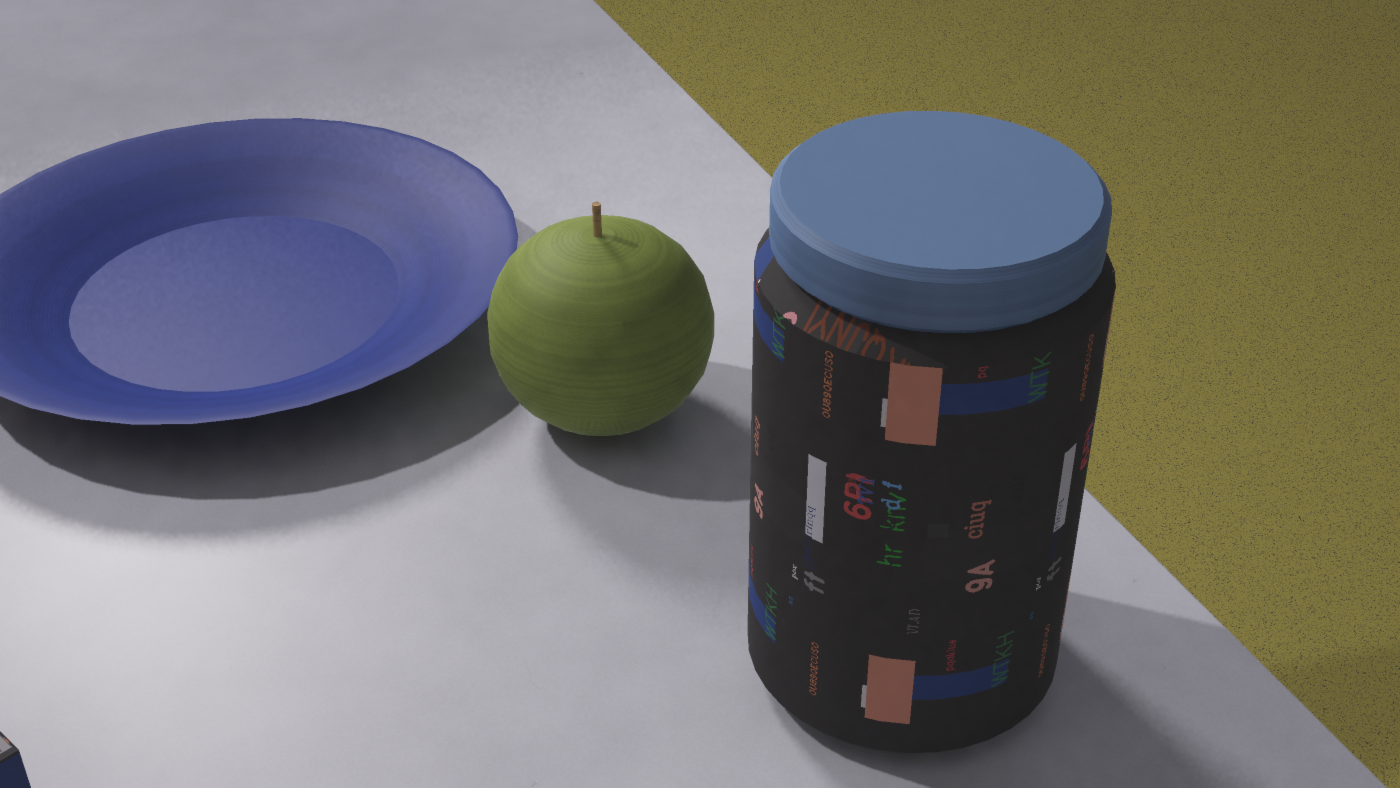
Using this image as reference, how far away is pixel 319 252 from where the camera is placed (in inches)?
24.08

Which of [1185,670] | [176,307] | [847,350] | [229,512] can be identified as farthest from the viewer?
[176,307]

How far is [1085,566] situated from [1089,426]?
4.03 inches

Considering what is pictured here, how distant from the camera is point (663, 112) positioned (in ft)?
2.31

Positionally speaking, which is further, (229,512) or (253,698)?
(229,512)

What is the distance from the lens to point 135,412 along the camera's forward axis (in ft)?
1.69

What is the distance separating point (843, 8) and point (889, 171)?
2.21 meters

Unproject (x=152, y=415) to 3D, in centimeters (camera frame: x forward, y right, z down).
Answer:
(51.0, -15.5, 0.6)

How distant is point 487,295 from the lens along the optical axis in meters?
0.56

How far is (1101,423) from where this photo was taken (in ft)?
5.72

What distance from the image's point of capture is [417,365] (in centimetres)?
56.4

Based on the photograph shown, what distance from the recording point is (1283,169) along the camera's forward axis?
2.15 meters

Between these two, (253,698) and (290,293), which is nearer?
(253,698)

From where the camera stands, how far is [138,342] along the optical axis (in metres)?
0.57

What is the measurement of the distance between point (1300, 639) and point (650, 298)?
1.15m

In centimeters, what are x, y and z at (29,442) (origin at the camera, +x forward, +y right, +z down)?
(53.3, -19.8, 1.4)

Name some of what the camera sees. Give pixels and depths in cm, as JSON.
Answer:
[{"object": "plate", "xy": [240, 269], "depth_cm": 60.3}]

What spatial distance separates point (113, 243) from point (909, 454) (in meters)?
0.35
